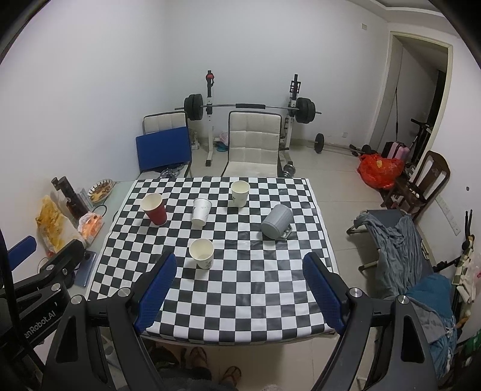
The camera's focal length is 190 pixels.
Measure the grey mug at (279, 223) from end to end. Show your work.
Real size ~ 12.7 cm
Edge pixels: (269, 237), (290, 209)
Size in the image = sqrt((290 - 269)**2 + (237 - 209)**2) = 35 px
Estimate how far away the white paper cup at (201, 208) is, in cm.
71.6
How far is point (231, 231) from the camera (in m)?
0.681
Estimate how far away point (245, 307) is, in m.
0.489
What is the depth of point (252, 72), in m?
1.903
